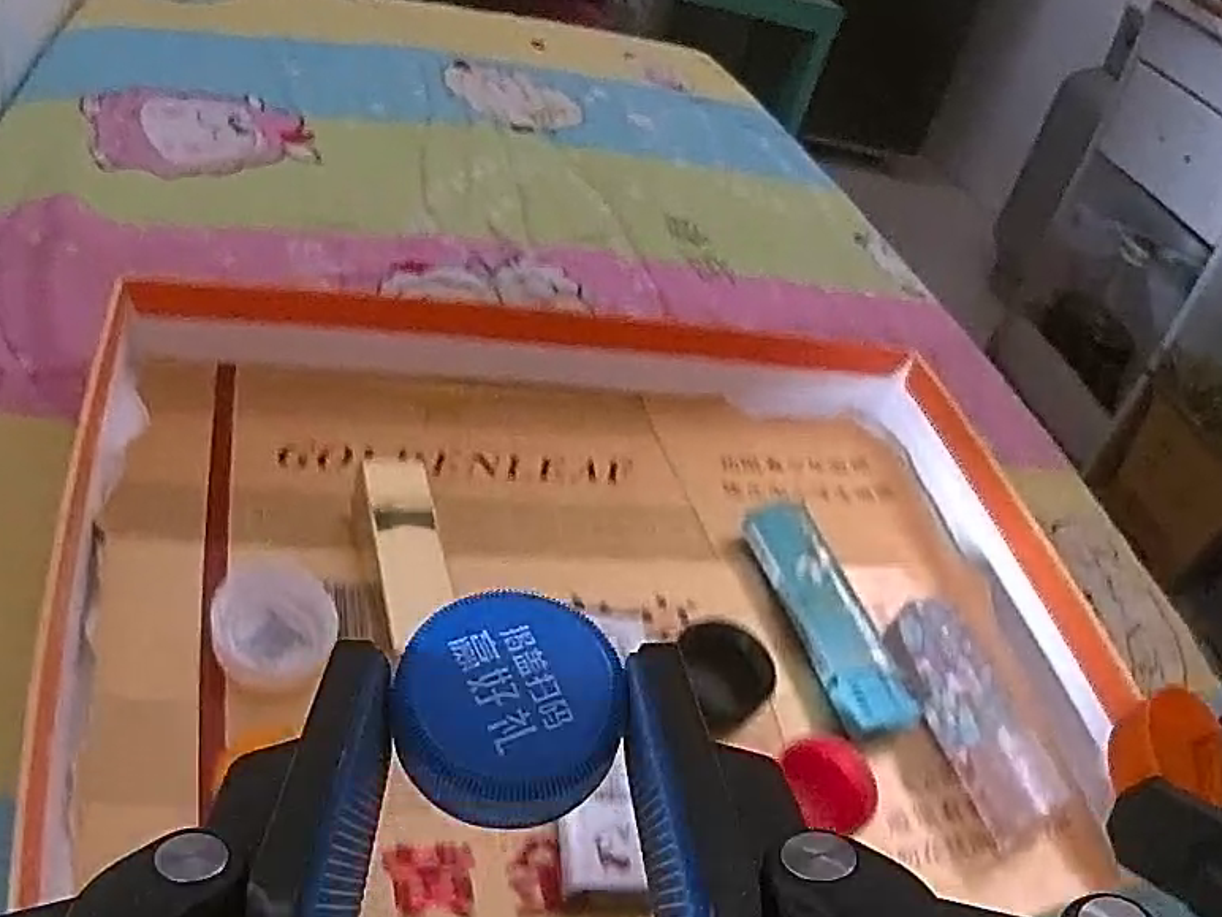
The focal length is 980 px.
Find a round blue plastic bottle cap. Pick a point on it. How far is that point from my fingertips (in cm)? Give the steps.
Where the fingertips would meet: pixel (511, 675), depth ≈ 13.1 cm
Round blue plastic bottle cap: pixel (510, 692), depth ≈ 11.8 cm
Ahead = object depth - fingertip depth = 11.8 - 13.1 = -1.3 cm
Right of the fingertips ≈ 0.0 cm
Down from the fingertips ≈ -0.1 cm
Straight-line distance = √(ahead² + right² + down²) = √((-1.3)² + 0.0² + (-0.1)²) = 1.3 cm
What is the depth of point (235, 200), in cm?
40.8
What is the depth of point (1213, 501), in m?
1.111
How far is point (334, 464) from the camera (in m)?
0.293
